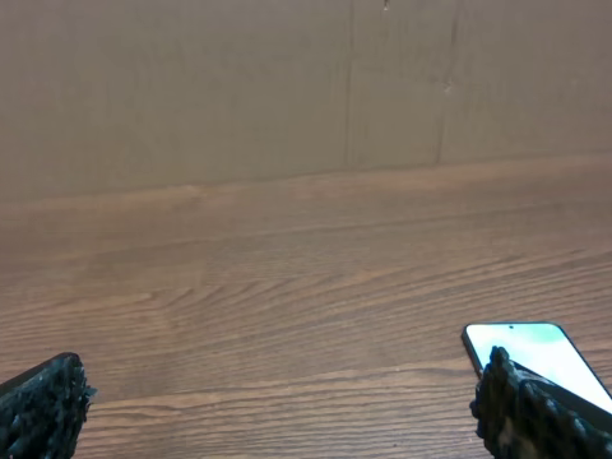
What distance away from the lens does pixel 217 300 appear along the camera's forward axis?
380 mm

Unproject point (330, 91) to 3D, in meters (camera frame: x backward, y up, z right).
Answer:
(-0.578, 0.192, 0.034)

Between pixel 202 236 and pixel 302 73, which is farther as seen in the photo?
pixel 302 73

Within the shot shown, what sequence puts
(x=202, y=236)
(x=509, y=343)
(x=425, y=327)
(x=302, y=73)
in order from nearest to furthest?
(x=509, y=343), (x=425, y=327), (x=202, y=236), (x=302, y=73)

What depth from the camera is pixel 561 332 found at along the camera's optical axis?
1.065 ft

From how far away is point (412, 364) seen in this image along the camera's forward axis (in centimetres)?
31.1

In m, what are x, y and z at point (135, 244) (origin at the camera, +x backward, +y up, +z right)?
(-0.466, -0.017, -0.195)

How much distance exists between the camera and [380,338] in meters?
0.34

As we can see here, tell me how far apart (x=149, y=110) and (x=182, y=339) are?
35.1 cm

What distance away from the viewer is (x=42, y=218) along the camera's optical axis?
529 millimetres

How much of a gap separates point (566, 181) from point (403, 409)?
465mm

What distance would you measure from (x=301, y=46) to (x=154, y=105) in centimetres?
21.1

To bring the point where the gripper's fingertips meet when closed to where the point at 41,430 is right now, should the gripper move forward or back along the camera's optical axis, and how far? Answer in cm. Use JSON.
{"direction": "back", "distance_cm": 1.8}

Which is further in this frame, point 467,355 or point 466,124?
point 466,124

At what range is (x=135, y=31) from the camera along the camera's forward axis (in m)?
0.51

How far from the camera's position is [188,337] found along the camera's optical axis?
338 millimetres

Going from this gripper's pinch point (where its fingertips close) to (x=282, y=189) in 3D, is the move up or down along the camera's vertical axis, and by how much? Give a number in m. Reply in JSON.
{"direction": "up", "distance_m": 0.091}

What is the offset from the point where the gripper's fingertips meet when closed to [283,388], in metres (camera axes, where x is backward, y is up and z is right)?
(-0.199, -0.079, -0.011)

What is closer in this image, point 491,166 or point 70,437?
point 70,437

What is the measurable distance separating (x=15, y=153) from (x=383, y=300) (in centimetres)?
52.9

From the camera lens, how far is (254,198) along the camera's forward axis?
562 millimetres

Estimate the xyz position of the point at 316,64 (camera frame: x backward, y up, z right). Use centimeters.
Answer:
(-55.9, 22.2, 1.4)

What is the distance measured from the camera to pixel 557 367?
0.29 meters

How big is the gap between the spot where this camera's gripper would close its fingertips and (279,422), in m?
0.20

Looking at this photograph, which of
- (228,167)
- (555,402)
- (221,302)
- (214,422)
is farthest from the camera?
(228,167)

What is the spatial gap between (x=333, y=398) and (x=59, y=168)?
50.7 centimetres

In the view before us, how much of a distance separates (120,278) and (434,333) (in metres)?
0.30
